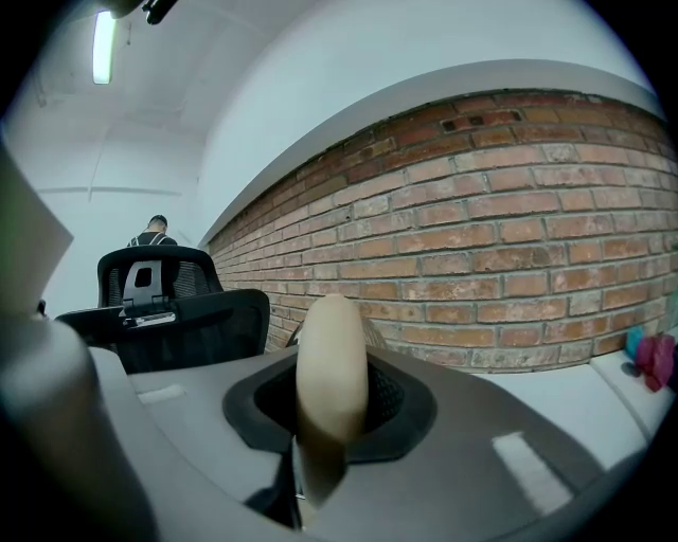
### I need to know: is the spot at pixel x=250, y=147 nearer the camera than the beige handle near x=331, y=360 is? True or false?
False

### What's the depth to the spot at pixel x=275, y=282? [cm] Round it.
Approximately 75 cm

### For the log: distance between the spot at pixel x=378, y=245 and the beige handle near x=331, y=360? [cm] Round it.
Approximately 40 cm

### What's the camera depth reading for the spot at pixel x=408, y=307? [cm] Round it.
Approximately 39 cm

